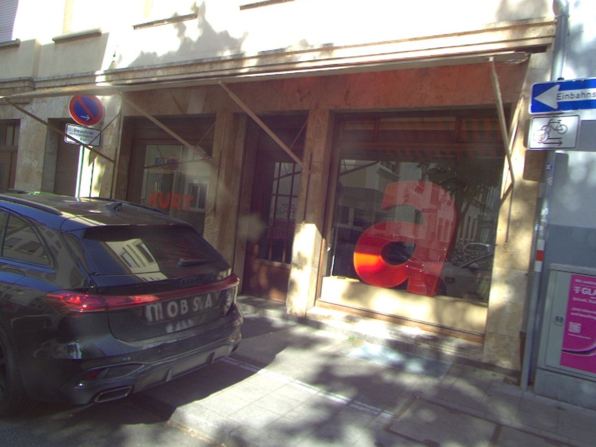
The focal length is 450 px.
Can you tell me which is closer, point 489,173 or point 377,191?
point 489,173

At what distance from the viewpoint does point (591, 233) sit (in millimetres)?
4342

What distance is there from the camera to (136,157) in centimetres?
856

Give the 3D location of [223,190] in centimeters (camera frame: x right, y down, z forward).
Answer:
(-115, -49, 686)

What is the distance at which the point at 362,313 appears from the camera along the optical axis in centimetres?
581

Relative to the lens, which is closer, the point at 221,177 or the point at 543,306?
the point at 543,306

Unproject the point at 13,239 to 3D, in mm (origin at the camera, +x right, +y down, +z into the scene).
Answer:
(-2030, 111, 3200)

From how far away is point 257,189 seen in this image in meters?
7.30

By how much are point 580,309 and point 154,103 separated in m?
6.87

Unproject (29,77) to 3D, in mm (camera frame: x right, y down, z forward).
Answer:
(-5876, -3068, 9849)

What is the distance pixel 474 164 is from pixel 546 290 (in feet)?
19.9

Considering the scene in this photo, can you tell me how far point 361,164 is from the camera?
11504mm

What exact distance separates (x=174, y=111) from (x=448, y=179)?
246 inches

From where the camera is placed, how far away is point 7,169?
434 inches

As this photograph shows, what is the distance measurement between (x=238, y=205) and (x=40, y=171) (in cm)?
532

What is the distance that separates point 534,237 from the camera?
4585mm

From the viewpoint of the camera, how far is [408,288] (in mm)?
6020

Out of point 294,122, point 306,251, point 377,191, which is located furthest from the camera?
point 377,191

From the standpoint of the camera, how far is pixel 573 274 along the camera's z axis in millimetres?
4063

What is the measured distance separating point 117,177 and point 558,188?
7053 mm

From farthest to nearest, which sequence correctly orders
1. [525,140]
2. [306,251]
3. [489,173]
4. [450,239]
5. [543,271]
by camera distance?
1. [489,173]
2. [306,251]
3. [450,239]
4. [525,140]
5. [543,271]

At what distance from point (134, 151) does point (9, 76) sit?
4.36 meters

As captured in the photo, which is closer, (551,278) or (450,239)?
(551,278)
